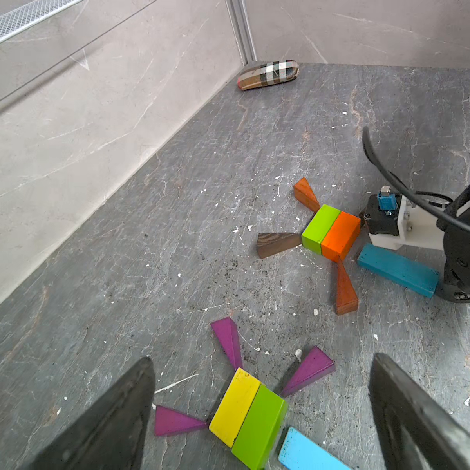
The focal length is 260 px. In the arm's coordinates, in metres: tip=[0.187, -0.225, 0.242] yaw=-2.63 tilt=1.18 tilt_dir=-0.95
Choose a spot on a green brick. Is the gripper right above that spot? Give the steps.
Green brick: pixel (255, 439)
Where the gripper would land: (320, 428)
Gap right in the image ≈ -0.058 m
Gap up in the image ≈ -0.010 m
Image right, in the arm's axes = (cos(yaw), sin(yaw)) = (cos(-2.63), sin(-2.63)) = (-0.872, -0.490)
Image up, in the arm's axes = (-sin(yaw), cos(yaw)) = (0.490, -0.872)
Move = gap right × image right + gap up × image up = -0.058 × (-0.872, -0.490) + (-0.010) × (0.490, -0.872) = (0.046, 0.037) m
Goal = tip + move = (0.187, -0.225) + (0.046, 0.037) = (0.233, -0.188) m
Length of the move = √(0.046² + 0.037²) = 0.059 m
Lined up (within 0.02 m)? 0.059 ≥ 0.02, so no
